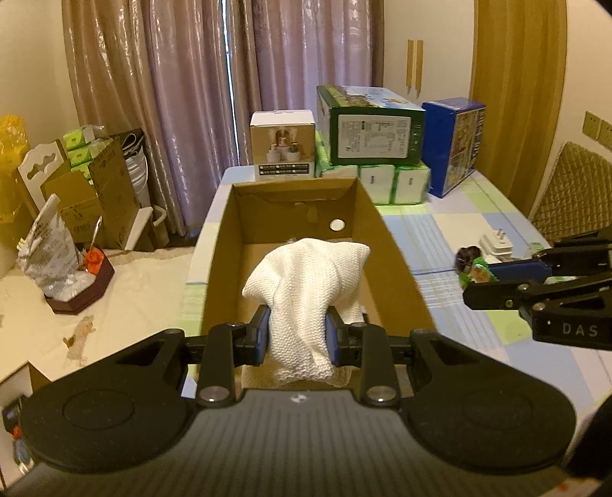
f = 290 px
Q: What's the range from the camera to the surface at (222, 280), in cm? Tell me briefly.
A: Estimated at 34.5 cm.
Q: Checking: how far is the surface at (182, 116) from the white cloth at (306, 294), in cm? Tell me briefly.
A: Somewhere around 161.2 cm.
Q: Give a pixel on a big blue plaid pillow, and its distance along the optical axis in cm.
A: There isn't a big blue plaid pillow in this view.
